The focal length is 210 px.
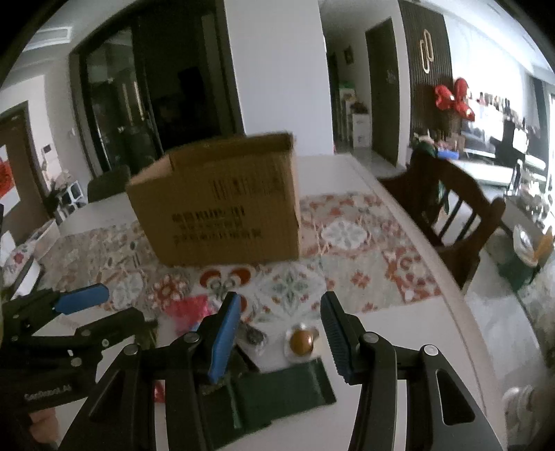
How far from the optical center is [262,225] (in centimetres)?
25.8

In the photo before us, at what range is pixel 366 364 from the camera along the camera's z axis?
65 millimetres

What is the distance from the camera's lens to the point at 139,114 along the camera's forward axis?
4.008 ft

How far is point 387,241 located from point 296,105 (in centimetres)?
123.7

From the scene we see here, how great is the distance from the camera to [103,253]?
0.381 meters

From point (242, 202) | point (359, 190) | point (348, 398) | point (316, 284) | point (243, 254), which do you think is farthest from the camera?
point (359, 190)

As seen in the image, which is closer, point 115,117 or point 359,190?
point 359,190

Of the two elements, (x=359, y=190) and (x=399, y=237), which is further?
(x=359, y=190)

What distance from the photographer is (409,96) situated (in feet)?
5.376

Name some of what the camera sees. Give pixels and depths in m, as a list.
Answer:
- dark green packet (287, 388): 0.154 m
- round sweet (300, 341): 0.189 m
- box (222, 207): 0.243 m

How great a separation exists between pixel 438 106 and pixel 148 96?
282.0 cm

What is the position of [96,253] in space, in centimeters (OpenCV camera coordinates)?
(-46.2, 3.5, 38.7)

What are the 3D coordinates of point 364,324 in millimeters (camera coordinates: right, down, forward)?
(90, 92, 206)

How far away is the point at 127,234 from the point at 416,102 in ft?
8.783

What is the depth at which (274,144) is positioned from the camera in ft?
1.072

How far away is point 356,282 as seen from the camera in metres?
0.254

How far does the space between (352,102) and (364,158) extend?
3.923ft

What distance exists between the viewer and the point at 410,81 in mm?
1503
